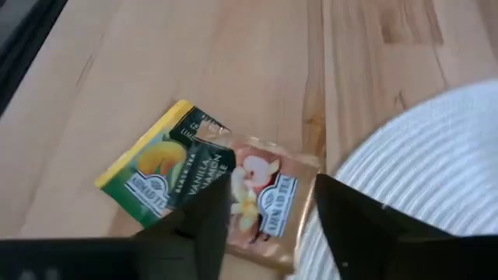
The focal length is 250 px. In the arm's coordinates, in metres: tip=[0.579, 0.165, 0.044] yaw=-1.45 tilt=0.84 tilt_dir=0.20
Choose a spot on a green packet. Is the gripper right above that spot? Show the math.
Green packet: pixel (159, 175)
Going straight down, the gripper lands at: (278, 203)
Error right in the image ≈ -0.071 m
Error up in the image ≈ 0.017 m
Image right, in the arm's axes = (cos(yaw), sin(yaw)) = (cos(-1.45), sin(-1.45)) = (0.121, -0.993)
Image up, in the arm's axes = (-sin(yaw), cos(yaw)) = (0.993, 0.121)
Move = error right * image right + error up * image up = -0.071 * (0.121, -0.993) + 0.017 * (0.993, 0.121) = (0.008, 0.073) m
Goal = tip + move = (0.579, 0.165) + (0.008, 0.073) = (0.587, 0.238) m
Length of the move = sqrt(0.008^2 + 0.073^2) = 0.073 m
Lined up (within 0.02 m)? 0.073 >= 0.02, so no
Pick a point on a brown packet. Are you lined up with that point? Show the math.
Brown packet: pixel (261, 201)
Going straight down, the gripper lands at: (278, 203)
Error right in the image ≈ -0.010 m
Error up in the image ≈ 0.000 m
Image right, in the arm's axes = (cos(yaw), sin(yaw)) = (cos(-1.45), sin(-1.45)) = (0.121, -0.993)
Image up, in the arm's axes = (-sin(yaw), cos(yaw)) = (0.993, 0.121)
Move = error right * image right + error up * image up = -0.010 * (0.121, -0.993) + 0.000 * (0.993, 0.121) = (-0.001, 0.010) m
Goal = tip + move = (0.579, 0.165) + (-0.001, 0.010) = (0.578, 0.175) m
Length of the move = sqrt((-0.001)^2 + 0.010^2) = 0.010 m
Lined up (within 0.02 m)? 0.010 < 0.02, so yes
